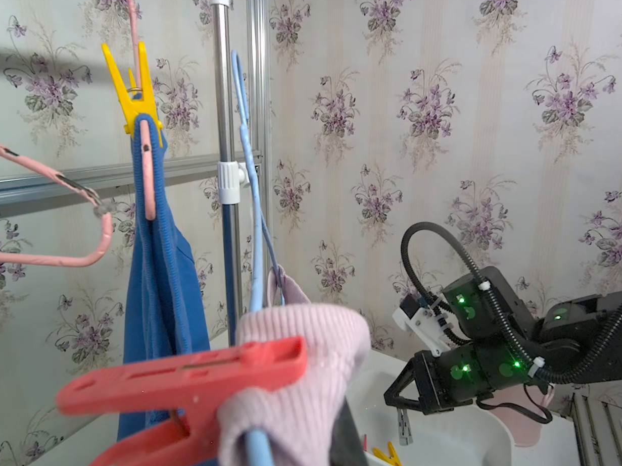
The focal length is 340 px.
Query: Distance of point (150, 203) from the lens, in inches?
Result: Around 8 inches.
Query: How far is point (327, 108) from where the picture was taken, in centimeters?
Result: Around 78 centimeters.
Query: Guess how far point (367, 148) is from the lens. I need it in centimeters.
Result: Around 76 centimeters.
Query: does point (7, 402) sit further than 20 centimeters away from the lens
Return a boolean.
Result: True
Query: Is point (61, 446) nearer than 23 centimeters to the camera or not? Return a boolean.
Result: False
